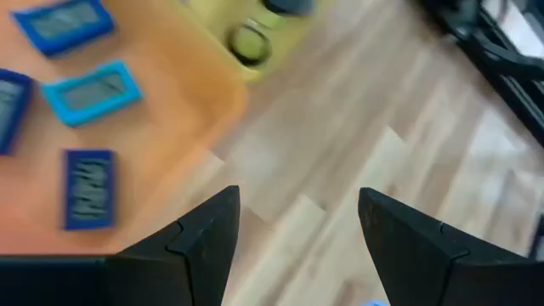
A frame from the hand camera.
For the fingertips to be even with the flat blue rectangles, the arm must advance 13.1 centimetres.
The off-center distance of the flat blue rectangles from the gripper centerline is 16.1 centimetres to the left.
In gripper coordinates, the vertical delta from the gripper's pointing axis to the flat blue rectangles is 3.1 centimetres up.
